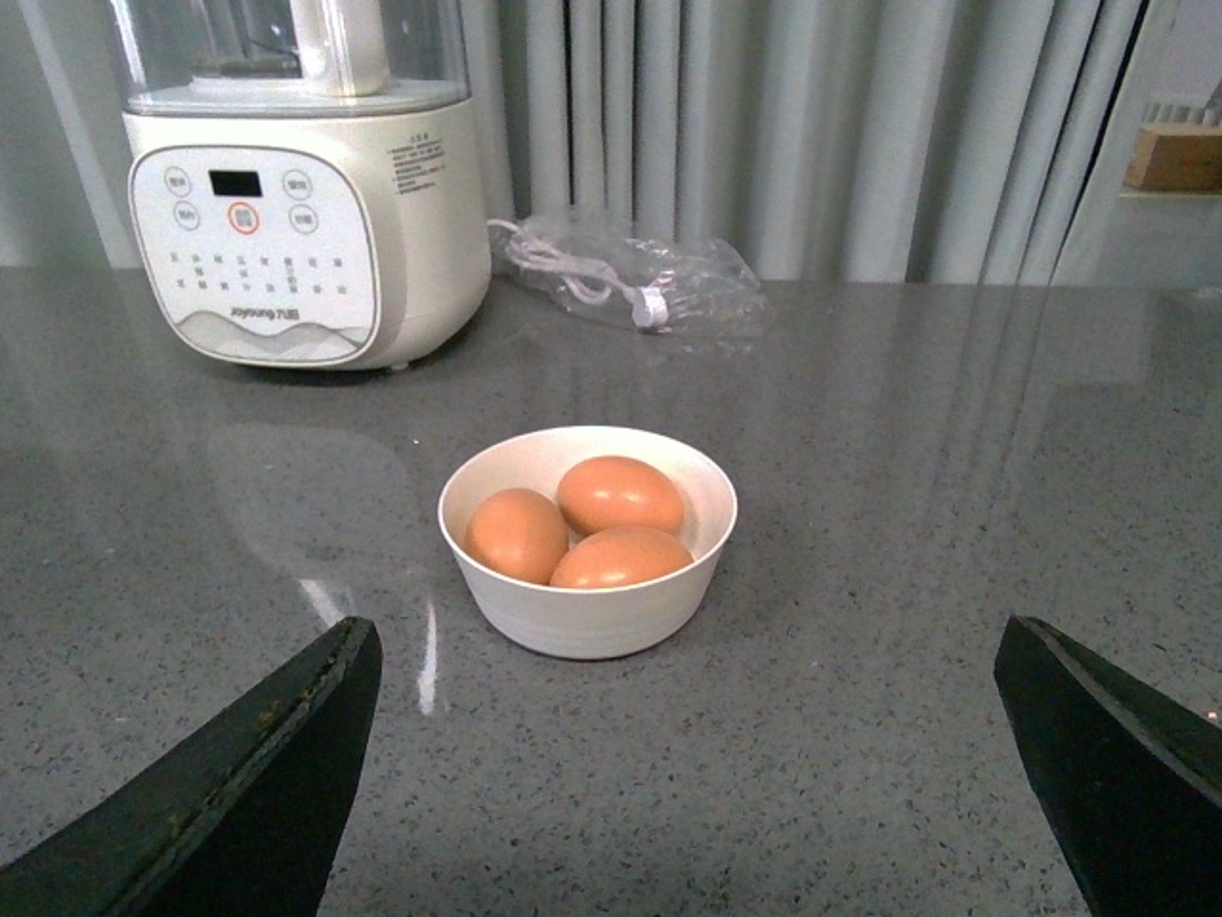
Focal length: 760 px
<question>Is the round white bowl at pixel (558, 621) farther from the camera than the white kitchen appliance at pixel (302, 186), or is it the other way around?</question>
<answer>The more distant is the white kitchen appliance.</answer>
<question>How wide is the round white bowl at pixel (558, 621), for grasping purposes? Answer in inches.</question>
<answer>Around 4.3 in, I'd say.</answer>
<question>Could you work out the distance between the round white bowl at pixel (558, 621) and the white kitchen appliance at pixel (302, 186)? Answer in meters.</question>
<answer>About 0.305 m apart.</answer>
